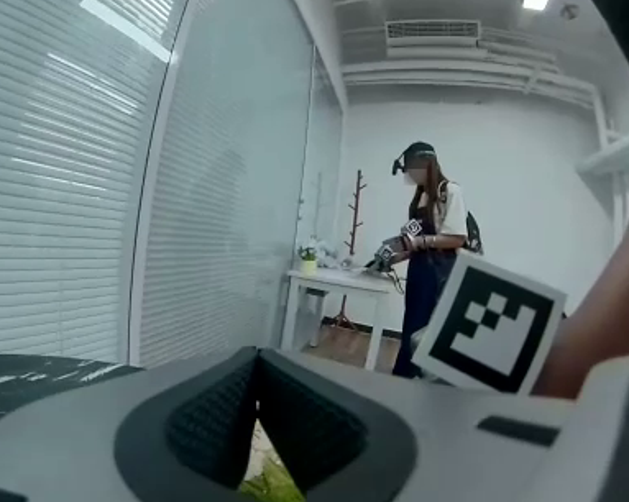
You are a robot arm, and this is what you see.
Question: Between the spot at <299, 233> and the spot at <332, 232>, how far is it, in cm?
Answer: Roughly 97.4 cm.

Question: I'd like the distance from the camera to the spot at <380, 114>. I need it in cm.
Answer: Roughly 267.1 cm.

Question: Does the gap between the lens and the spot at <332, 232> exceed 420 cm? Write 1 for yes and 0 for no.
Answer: 0

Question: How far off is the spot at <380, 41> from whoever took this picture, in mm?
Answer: Roughly 2315 mm.

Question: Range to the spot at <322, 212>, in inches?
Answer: Roughly 82.3 in.

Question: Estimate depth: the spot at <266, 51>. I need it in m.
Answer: Roughly 0.922 m.

